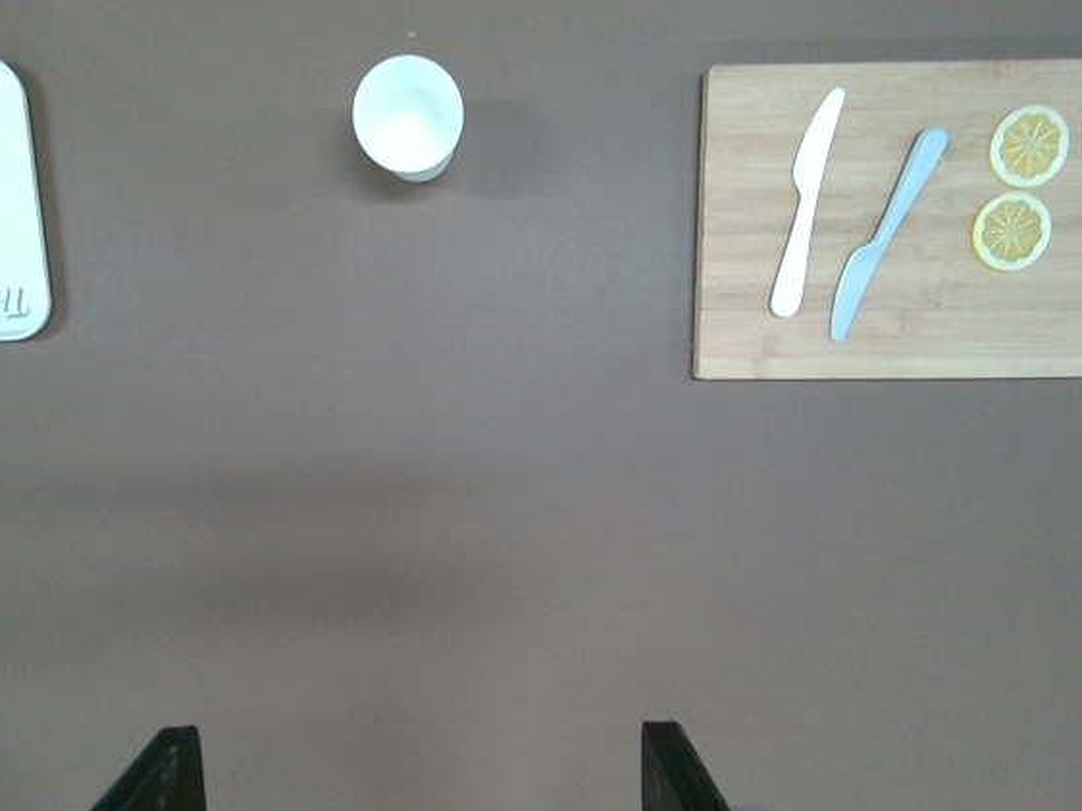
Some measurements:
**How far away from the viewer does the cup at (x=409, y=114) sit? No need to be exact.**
54 cm

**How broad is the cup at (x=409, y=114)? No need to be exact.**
8 cm

